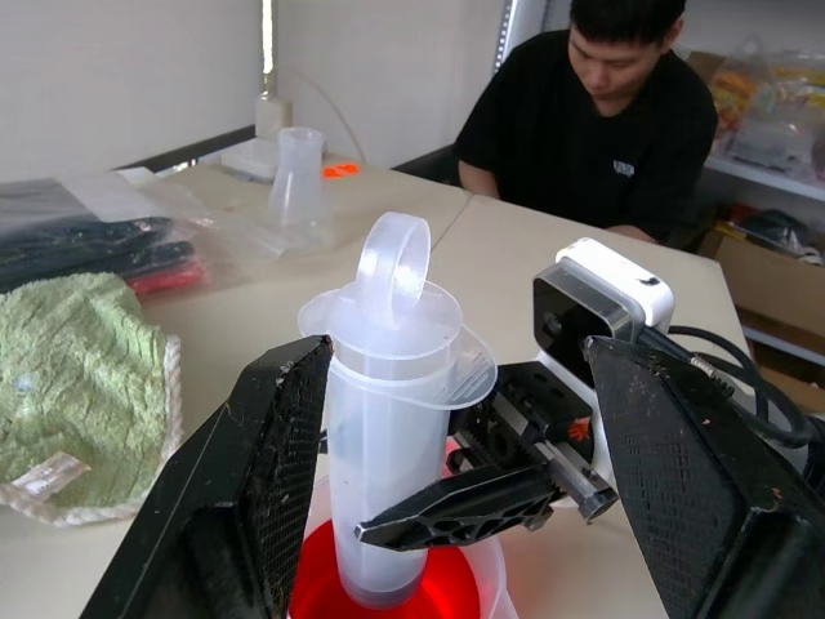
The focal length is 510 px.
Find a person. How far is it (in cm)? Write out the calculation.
Location: (607, 116)
Opposite edges: (496, 74), (714, 134)
Apparent size = sqrt((714 - 496)**2 + (134 - 74)**2) = 226 px
Real size ~ 43.2 cm
Distance = focal length * real size / apparent size = 510 * 43.2 / 226 = 97.5 cm
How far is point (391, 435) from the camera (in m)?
0.15
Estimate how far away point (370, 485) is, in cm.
16.1
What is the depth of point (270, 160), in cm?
74.6
